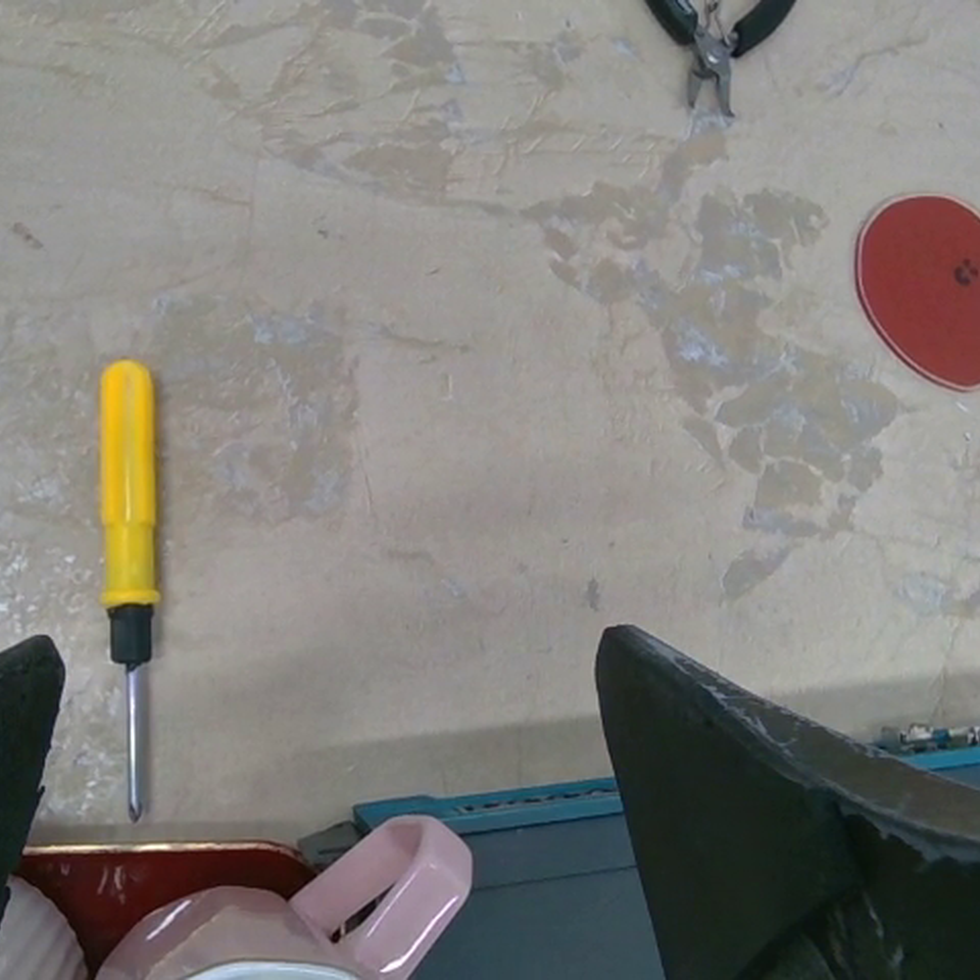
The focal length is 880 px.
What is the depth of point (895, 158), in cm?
37.8
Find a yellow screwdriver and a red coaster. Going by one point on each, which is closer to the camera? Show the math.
Yellow screwdriver: pixel (123, 393), depth ≈ 28.8 cm
Red coaster: pixel (936, 274), depth ≈ 37.2 cm
Depths: 28.8 < 37.2
Closer to the camera: yellow screwdriver
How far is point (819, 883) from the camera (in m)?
0.076
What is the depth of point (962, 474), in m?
0.358
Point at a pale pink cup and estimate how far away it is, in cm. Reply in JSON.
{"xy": [225, 934], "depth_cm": 20.2}
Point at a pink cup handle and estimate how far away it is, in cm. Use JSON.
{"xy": [423, 883], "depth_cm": 20.1}
